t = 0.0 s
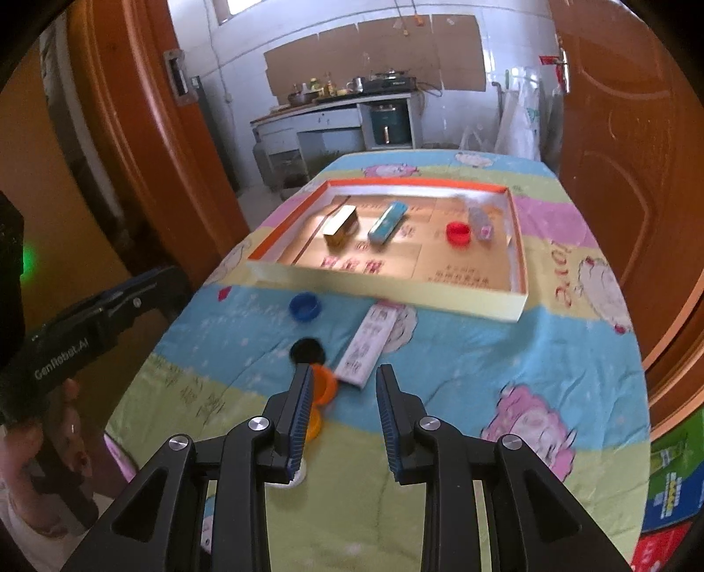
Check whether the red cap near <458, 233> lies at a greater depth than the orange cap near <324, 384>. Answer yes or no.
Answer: yes
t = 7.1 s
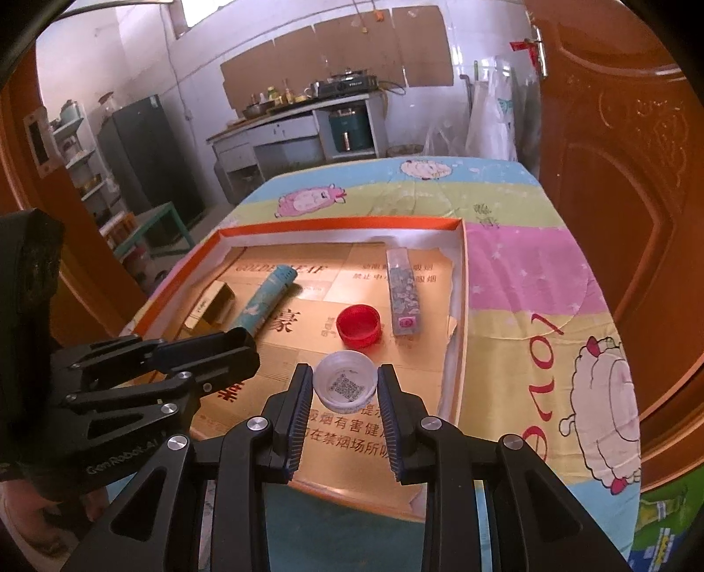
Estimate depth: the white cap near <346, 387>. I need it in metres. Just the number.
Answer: 0.126
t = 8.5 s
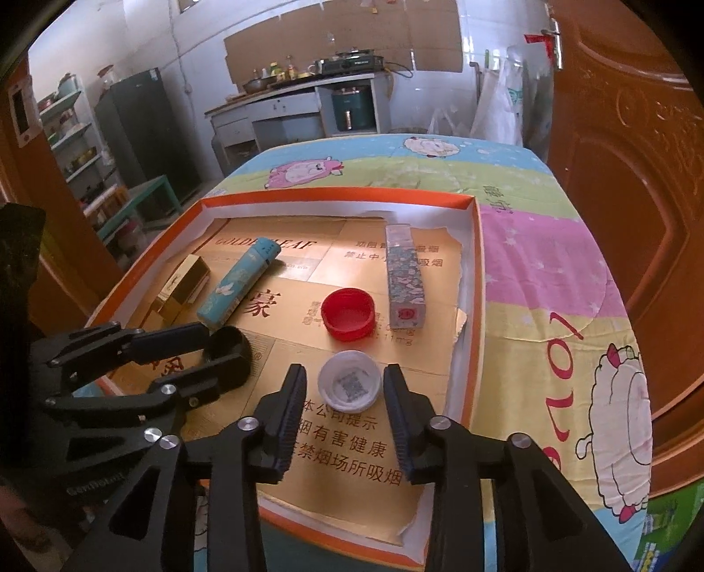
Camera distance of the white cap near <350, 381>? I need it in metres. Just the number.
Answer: 0.127
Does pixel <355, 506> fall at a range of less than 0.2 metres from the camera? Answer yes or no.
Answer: yes
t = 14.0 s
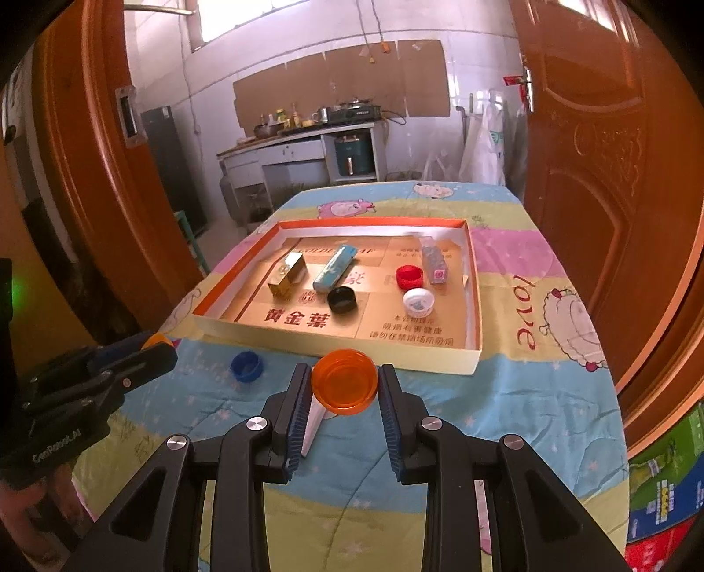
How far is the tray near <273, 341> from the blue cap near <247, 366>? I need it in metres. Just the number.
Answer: 0.036
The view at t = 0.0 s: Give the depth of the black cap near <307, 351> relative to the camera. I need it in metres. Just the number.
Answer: 0.226
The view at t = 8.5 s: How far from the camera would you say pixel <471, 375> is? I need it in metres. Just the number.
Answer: 0.106
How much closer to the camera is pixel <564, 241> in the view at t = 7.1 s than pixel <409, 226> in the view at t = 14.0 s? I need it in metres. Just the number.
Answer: 0.149
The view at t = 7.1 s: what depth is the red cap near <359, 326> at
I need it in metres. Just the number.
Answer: 0.193
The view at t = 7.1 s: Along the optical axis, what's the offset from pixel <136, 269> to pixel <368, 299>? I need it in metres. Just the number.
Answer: -1.346
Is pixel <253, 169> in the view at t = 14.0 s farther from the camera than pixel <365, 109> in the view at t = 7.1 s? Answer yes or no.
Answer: yes
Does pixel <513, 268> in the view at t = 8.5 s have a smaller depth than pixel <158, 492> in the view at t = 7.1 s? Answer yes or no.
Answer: no
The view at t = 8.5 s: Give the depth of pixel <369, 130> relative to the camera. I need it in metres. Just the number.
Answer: 1.391
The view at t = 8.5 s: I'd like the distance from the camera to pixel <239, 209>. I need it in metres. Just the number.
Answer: 0.274
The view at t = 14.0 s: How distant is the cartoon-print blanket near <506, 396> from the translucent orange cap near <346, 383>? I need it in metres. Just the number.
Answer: 0.146
